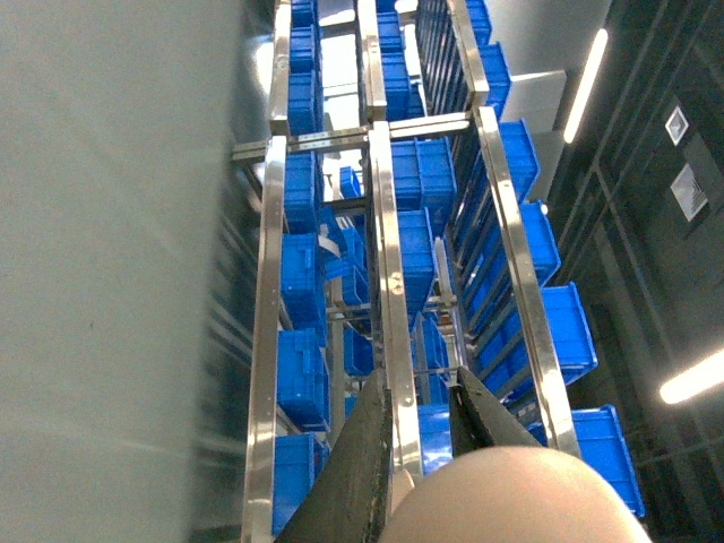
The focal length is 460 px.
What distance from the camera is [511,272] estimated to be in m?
1.852

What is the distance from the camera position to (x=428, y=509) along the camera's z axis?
6.4 centimetres

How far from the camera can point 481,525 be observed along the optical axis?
79mm

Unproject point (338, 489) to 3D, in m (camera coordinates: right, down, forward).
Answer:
(-0.005, 0.030, 0.064)

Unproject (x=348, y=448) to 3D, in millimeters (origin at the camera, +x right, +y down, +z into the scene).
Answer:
(-4, 28, 74)

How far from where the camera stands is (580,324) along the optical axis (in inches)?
66.30

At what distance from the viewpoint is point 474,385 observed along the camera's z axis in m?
0.109

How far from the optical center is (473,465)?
0.267ft

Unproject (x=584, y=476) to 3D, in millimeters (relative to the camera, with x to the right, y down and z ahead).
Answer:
(41, 39, 88)

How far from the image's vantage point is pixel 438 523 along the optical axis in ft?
0.202

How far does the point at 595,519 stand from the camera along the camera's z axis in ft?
0.192

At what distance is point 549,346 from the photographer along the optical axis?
65.93 inches
